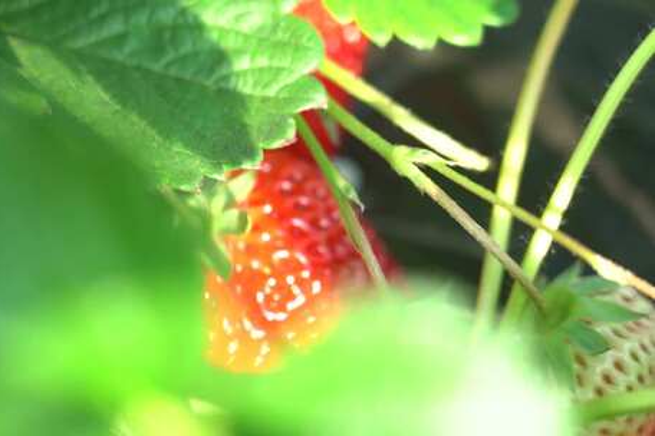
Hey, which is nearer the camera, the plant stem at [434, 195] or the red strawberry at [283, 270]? The plant stem.
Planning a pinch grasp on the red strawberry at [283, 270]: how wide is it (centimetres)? Approx. 2.8cm.
